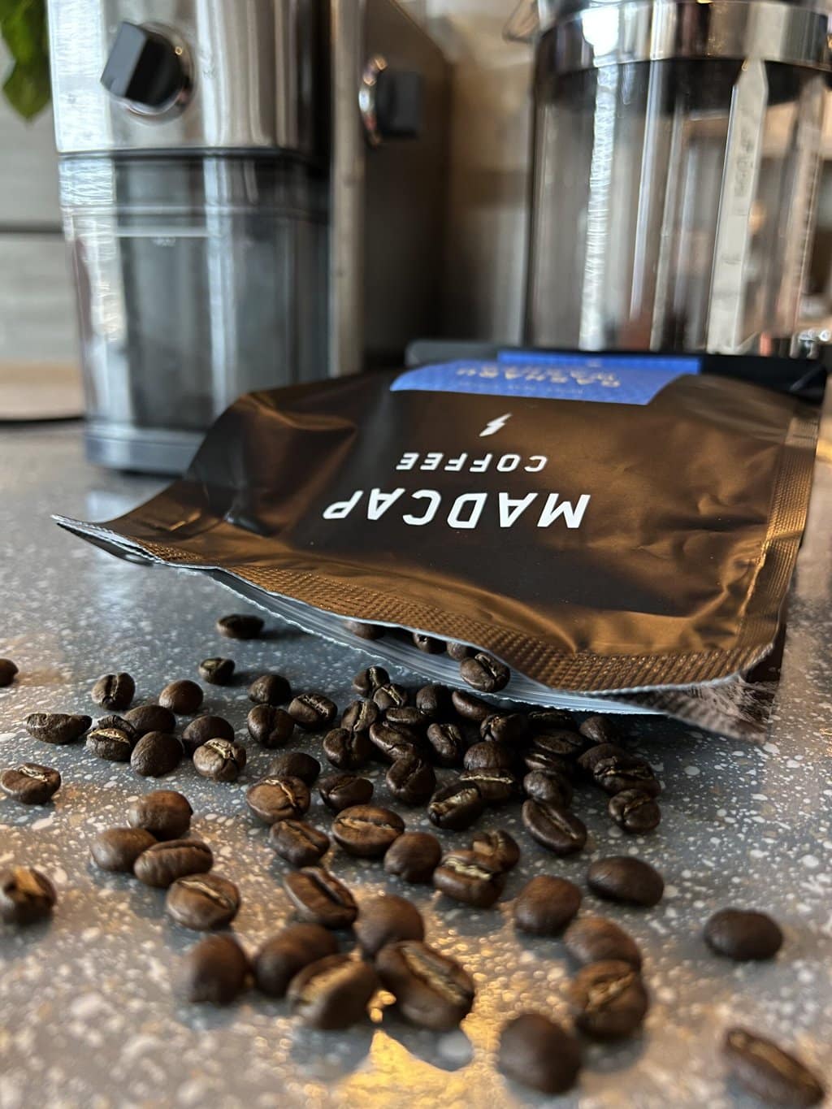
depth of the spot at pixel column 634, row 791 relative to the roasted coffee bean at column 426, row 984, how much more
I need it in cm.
Around 3.1 cm.
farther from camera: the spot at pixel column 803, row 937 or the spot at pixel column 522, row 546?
The spot at pixel column 522, row 546.
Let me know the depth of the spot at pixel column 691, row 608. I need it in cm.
Around 19.3 cm.
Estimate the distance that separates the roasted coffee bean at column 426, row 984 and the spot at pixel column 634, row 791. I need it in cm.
Around 4.6 cm.
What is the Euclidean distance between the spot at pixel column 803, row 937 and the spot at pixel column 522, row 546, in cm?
Around 7.7 cm.
